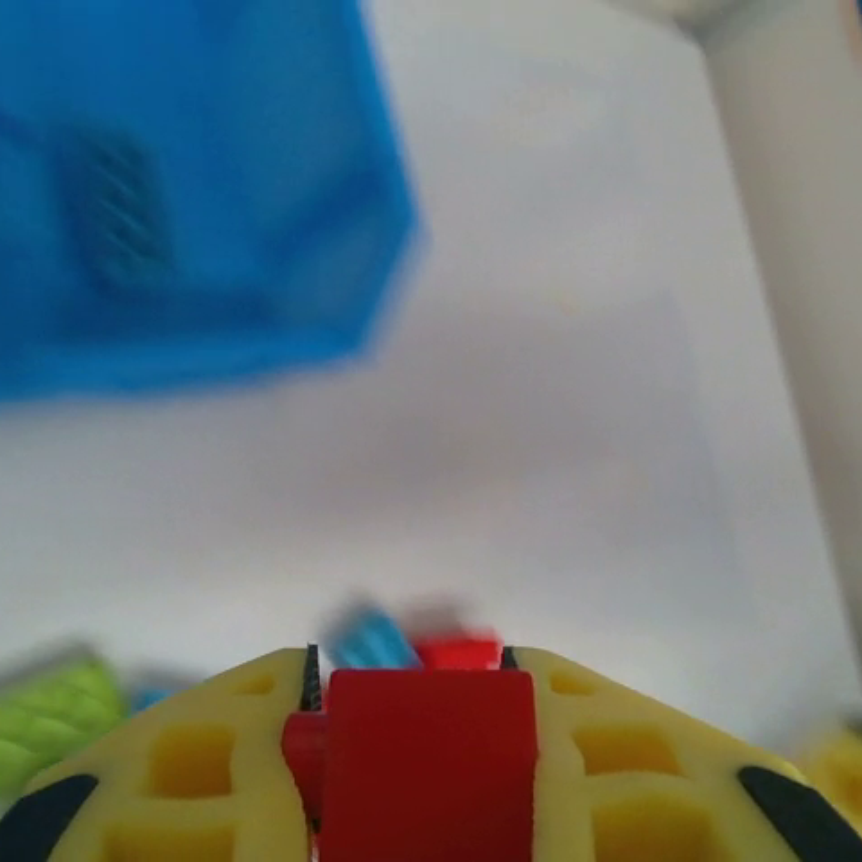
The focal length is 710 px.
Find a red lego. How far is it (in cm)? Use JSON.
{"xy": [426, 756], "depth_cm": 6.4}
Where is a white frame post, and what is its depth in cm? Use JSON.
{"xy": [835, 360], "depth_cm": 69.7}
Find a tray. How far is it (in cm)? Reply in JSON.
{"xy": [101, 360], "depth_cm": 25.5}
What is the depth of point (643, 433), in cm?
53.4
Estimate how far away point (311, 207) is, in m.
0.326
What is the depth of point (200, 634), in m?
0.311
